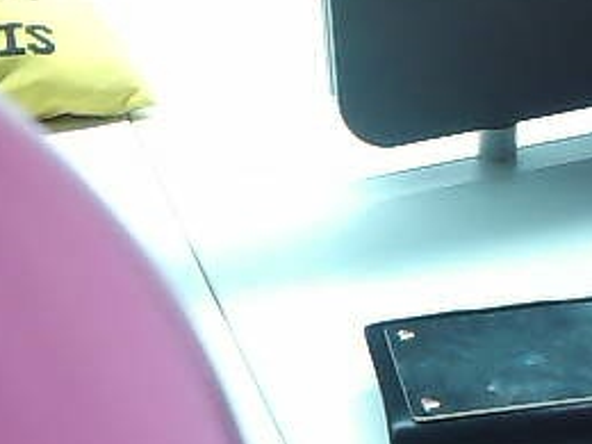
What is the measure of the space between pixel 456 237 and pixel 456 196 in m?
0.05

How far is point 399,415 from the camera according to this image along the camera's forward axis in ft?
1.20

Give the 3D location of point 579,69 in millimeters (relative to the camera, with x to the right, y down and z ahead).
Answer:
(162, -88, 613)

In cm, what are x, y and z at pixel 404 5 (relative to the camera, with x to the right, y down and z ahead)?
(5.8, -11.7, 56.8)

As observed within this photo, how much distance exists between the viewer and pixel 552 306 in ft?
1.36

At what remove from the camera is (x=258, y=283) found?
515 millimetres

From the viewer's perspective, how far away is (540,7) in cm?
59.0

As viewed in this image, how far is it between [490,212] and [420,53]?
0.10 m

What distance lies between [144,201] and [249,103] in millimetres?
177

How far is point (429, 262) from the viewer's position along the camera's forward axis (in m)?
0.52

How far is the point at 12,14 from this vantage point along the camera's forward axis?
76.6 centimetres

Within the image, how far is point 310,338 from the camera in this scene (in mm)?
465

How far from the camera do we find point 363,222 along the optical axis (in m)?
0.57

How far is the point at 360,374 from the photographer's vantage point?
1.428 feet

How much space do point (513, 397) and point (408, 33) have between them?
26.8 cm

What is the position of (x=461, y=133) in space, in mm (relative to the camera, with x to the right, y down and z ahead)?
(96, -52, 613)

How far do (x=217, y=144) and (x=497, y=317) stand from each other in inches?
13.02

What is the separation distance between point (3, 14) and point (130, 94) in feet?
0.37
